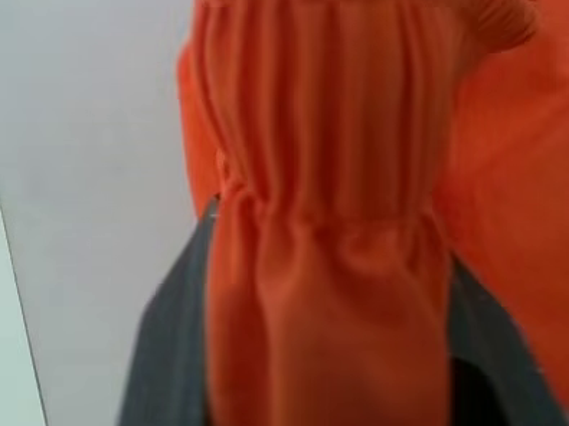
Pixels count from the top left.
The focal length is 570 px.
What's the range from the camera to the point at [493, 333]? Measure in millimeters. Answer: Looking through the camera, the point at [493, 333] is about 69 millimeters away.
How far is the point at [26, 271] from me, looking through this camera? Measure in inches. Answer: The z-distance from the camera to the point at [26, 271] is 13.1 inches.
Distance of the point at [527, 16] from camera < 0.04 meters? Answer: no
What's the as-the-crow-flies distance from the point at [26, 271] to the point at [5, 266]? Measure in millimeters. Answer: Measured in 3D, the distance from the point at [26, 271] to the point at [5, 266] is 19 millimeters.
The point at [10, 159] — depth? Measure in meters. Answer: Measured from the camera, the point at [10, 159] is 0.367 meters away.
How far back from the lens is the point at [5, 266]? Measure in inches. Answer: In camera coordinates, the point at [5, 266] has a depth of 13.4 inches.
